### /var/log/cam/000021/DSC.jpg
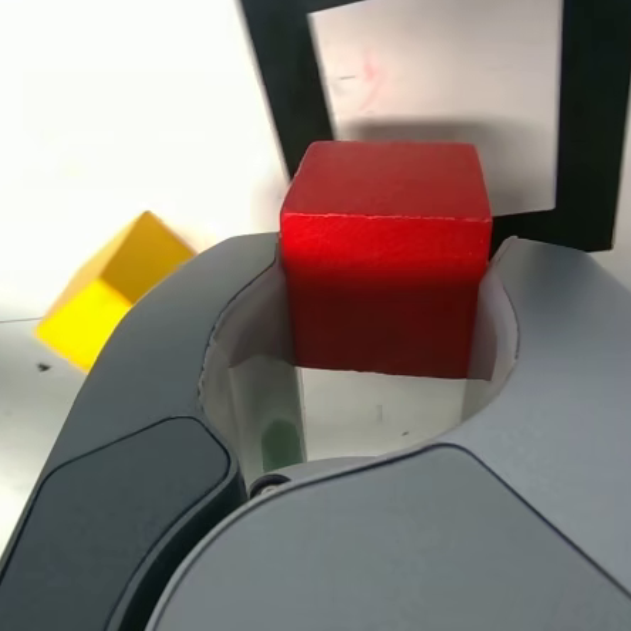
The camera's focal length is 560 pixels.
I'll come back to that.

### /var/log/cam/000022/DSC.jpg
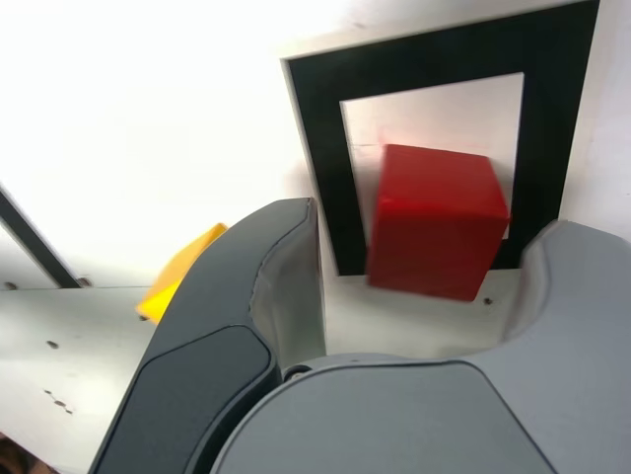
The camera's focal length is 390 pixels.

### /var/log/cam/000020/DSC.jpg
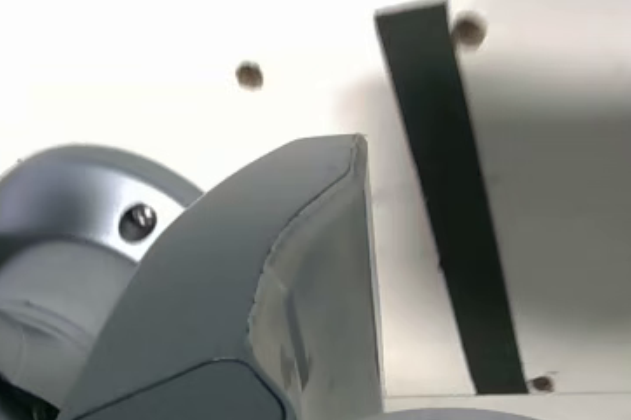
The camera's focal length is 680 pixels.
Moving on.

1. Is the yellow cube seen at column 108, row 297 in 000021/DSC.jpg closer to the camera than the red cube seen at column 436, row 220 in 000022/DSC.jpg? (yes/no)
no
